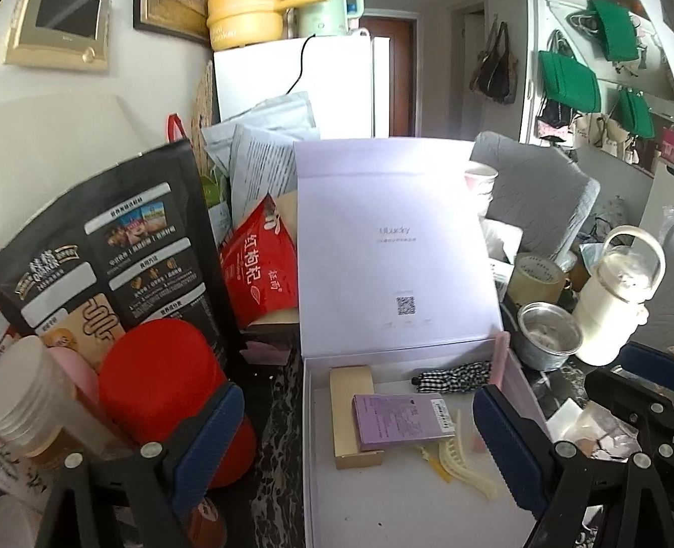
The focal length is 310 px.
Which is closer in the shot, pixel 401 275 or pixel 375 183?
pixel 401 275

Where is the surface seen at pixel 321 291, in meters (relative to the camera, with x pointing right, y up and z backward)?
(-0.016, -0.018, -0.323)

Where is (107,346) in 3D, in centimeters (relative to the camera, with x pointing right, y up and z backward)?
(-21.1, -6.0, -21.9)

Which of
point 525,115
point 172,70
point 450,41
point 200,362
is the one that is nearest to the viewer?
point 200,362

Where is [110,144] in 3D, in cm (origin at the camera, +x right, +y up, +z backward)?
(-35.5, 20.9, -35.4)

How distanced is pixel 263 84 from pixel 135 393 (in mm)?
842

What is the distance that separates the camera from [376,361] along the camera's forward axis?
30.9 cm

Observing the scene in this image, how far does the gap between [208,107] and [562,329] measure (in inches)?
28.03

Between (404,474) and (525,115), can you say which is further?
(525,115)

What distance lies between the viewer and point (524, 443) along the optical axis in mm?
64

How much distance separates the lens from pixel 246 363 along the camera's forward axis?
361 mm

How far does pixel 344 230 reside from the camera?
0.35 metres

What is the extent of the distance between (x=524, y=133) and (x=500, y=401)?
198.2 centimetres

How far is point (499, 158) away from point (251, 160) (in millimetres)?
631

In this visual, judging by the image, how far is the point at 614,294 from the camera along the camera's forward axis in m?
0.26

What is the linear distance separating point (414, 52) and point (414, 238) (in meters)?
3.71

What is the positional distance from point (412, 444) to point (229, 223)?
0.44 m

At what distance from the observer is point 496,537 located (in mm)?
170

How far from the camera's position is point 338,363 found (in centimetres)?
30.6

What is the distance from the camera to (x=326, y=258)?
336 mm

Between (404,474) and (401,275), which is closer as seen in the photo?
(404,474)

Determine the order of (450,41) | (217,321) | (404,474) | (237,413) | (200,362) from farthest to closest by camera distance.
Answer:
(450,41) > (217,321) > (404,474) > (200,362) > (237,413)

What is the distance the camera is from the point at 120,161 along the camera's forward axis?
15.22 inches
